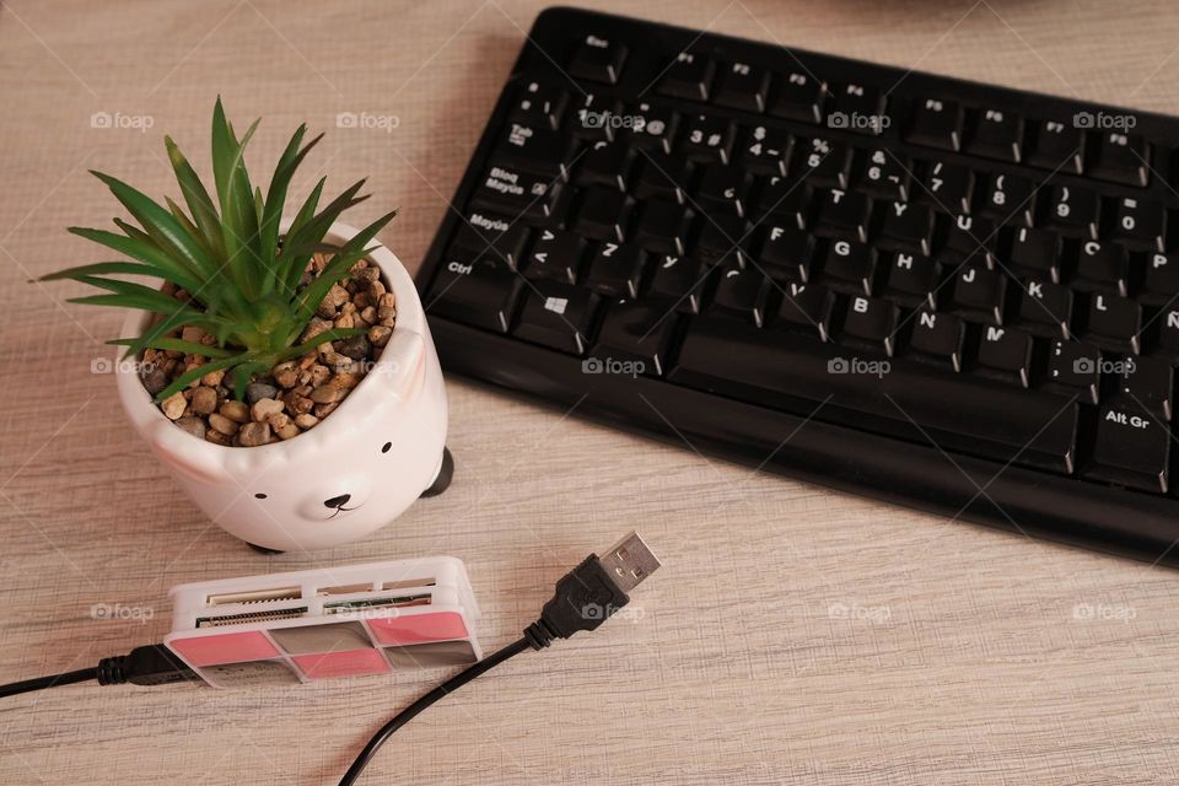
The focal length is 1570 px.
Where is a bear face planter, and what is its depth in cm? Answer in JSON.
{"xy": [328, 453], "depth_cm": 37.4}
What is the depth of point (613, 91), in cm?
48.6
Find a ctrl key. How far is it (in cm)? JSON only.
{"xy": [475, 292], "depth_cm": 45.0}
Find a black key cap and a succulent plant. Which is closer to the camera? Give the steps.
Black key cap: at (881, 396), depth ≈ 43.4 cm
Succulent plant: at (225, 259), depth ≈ 38.1 cm
Comparison: 38.1 < 43.4
Closer: succulent plant
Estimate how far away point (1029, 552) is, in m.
0.430
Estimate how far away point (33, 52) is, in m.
0.531
